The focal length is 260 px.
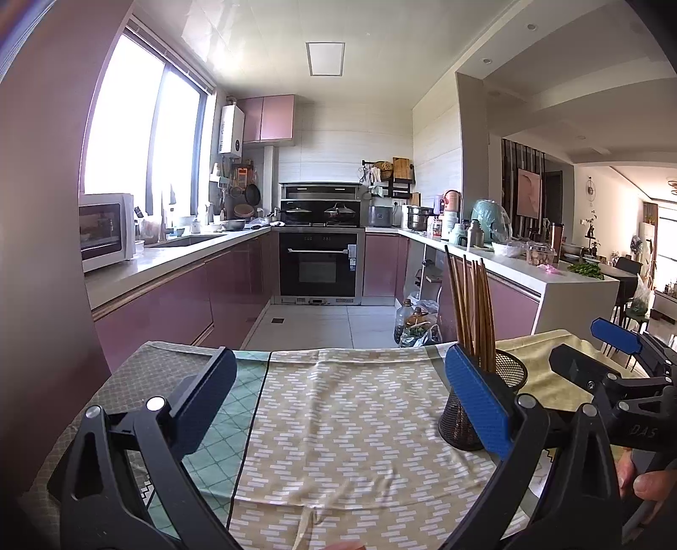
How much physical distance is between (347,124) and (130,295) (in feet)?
9.513

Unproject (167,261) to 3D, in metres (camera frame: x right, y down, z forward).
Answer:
(-0.603, -0.043, 0.763)

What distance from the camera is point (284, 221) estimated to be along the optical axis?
256.7 centimetres

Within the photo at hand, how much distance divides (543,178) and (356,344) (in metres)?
3.912

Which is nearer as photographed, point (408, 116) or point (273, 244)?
point (273, 244)

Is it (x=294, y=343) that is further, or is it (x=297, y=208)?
(x=297, y=208)

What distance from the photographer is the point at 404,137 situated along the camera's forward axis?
2.778m

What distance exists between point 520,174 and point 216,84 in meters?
3.993

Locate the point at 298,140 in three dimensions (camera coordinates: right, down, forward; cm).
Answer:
(-49.4, -155.7, 272.7)

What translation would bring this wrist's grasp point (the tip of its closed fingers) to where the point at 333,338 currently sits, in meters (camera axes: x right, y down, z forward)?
(-0.053, 0.463, 1.840)

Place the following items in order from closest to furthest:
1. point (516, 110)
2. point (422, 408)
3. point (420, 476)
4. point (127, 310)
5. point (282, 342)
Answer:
point (420, 476)
point (422, 408)
point (127, 310)
point (282, 342)
point (516, 110)

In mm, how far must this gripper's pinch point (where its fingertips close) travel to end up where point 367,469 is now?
185

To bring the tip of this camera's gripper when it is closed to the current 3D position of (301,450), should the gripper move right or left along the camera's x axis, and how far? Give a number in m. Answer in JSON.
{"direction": "left", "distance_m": 0.042}

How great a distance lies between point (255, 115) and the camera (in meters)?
2.375

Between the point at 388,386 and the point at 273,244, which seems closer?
the point at 388,386

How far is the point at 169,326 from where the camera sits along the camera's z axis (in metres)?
0.762

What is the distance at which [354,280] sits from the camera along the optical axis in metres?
2.576

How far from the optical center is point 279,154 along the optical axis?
2.754 meters

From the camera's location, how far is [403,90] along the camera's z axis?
2.179 metres

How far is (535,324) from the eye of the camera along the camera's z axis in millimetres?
654

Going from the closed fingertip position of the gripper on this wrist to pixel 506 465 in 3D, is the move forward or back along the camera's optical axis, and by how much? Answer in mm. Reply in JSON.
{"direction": "back", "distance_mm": 91}

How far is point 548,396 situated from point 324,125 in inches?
123.78

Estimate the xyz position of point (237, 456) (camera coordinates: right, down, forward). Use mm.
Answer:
(-109, 194, 210)

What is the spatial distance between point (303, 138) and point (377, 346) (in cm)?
239.1

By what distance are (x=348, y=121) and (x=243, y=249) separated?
2.044 m

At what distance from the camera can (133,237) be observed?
74.7cm

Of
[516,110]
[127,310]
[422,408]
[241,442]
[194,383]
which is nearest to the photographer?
[194,383]
